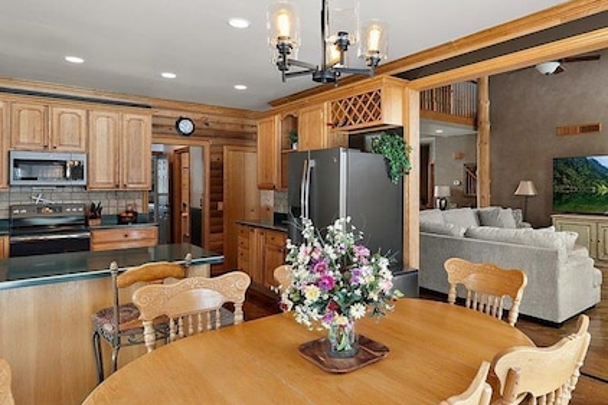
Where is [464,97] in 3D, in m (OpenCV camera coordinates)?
(3.39, -2.21, 8.16)

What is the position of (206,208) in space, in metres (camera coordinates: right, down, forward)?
(-1.51, 0.08, 6.75)

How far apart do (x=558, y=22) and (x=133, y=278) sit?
121 inches

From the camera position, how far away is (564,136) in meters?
7.28

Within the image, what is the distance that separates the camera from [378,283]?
141 cm

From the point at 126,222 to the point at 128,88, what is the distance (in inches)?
67.2

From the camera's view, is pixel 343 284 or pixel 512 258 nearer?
pixel 343 284

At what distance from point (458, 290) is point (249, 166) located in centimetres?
395

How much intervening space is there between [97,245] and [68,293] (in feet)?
8.70

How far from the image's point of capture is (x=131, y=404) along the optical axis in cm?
125

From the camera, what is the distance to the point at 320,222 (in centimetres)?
407

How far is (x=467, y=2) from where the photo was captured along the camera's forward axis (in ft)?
8.19

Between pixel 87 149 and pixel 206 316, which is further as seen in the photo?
pixel 87 149

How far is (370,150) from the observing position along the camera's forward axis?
15.0 ft

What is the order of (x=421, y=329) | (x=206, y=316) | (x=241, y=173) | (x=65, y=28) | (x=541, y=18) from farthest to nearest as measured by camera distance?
(x=241, y=173) → (x=65, y=28) → (x=541, y=18) → (x=206, y=316) → (x=421, y=329)

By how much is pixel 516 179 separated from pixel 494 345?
7.48 meters

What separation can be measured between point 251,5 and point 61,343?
94.8 inches

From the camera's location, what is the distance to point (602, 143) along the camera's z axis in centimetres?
674

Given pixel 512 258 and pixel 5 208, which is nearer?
pixel 512 258

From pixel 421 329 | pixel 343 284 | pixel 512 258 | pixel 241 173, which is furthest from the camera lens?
pixel 241 173

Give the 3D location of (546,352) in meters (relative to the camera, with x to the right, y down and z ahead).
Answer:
(0.65, 0.40, 1.04)

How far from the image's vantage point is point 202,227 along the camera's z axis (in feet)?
22.6

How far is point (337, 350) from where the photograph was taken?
1511mm
